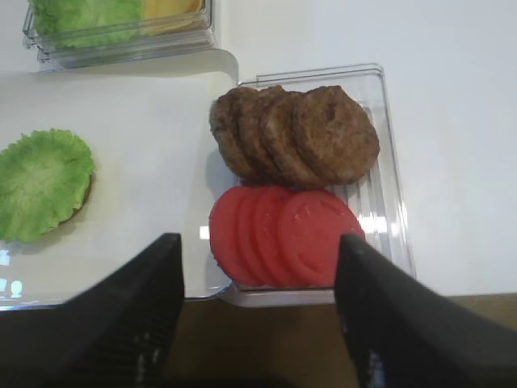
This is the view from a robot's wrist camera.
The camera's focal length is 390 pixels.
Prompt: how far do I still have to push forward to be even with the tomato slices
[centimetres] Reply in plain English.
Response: Close to 16.2 centimeters.

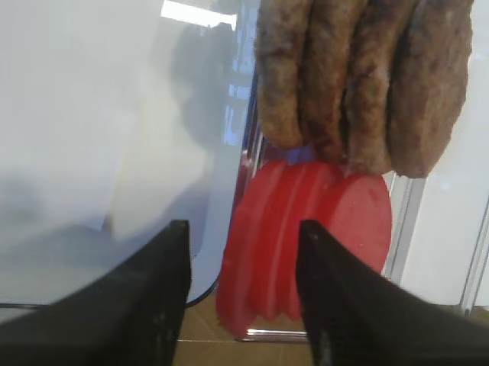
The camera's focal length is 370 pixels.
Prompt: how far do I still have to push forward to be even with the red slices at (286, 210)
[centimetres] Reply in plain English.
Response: Close to 3.5 centimeters.

